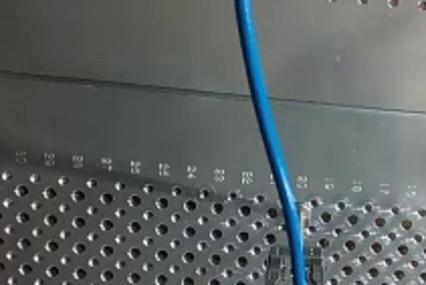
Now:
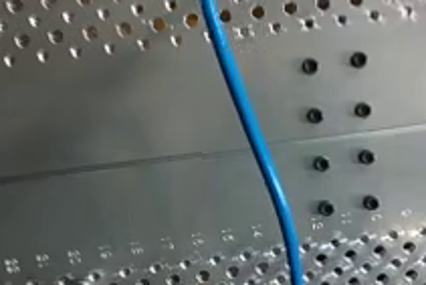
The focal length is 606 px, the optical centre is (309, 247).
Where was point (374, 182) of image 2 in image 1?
out of view
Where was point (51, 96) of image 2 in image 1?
[329, 36]
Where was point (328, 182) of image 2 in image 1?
out of view
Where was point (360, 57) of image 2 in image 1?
out of view
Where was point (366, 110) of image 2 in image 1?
out of view
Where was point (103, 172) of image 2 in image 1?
[352, 114]
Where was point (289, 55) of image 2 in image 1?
out of view
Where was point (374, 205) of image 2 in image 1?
out of view
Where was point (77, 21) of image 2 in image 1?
out of view
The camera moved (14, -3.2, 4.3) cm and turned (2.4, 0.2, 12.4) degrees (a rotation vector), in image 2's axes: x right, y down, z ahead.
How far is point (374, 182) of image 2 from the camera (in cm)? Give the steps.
In image 1: out of view, so can't triangulate
Depth by eye ≈ 39.8 cm
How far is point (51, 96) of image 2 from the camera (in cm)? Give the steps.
In image 1: (329, 36)
Lens distortion: small
Without the rotation = (329, 36) rotated by (-2.4, -0.2, -12.4) degrees = (284, 65)
Shift in x = 284 - 51 = 233 px
Pixels from centre = 284 - 309 = -25 px
Depth = (focal length · move right - pixels from centre · move ahead) / shift = (606 · 14 - (-25) · 4.3) / 233 = (8484 - (-107.5)) / 233 = 8591.5 / 233 = 36.9 cm
